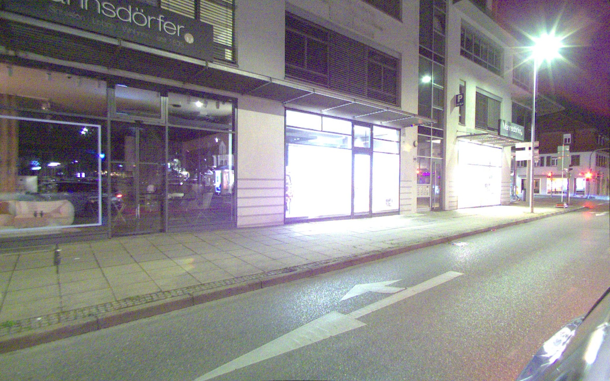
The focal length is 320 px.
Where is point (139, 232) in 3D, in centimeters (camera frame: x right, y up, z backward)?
(-375, -103, -735)

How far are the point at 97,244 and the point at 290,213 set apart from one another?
5563 millimetres

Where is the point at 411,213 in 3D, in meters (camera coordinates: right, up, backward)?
(4.80, -1.10, -13.67)

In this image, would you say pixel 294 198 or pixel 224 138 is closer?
pixel 294 198

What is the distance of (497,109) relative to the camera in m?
19.8

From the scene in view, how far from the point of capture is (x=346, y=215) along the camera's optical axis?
1141 centimetres

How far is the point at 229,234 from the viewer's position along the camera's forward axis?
763 cm

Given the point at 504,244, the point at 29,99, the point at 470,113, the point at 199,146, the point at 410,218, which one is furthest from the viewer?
the point at 470,113

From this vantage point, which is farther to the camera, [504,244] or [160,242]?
[504,244]

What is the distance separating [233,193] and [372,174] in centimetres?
590

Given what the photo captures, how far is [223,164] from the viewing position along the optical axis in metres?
11.5

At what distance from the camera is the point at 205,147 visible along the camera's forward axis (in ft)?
41.5

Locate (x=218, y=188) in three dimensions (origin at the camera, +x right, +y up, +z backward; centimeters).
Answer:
(-285, -6, -1096)

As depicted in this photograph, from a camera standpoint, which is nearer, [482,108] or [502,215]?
[502,215]

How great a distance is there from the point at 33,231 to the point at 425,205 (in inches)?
633

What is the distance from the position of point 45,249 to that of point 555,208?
22.6 metres

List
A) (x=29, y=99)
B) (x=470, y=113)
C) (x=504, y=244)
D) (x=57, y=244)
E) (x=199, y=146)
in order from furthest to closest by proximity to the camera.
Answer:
(x=470, y=113)
(x=199, y=146)
(x=29, y=99)
(x=504, y=244)
(x=57, y=244)

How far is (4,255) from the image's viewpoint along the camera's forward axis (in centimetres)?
530

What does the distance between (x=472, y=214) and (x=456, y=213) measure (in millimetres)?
683

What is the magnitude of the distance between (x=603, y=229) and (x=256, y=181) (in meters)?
11.8

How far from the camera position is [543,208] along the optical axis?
18.1m

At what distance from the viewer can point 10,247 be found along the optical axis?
583cm

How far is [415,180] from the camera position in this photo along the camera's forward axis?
556 inches
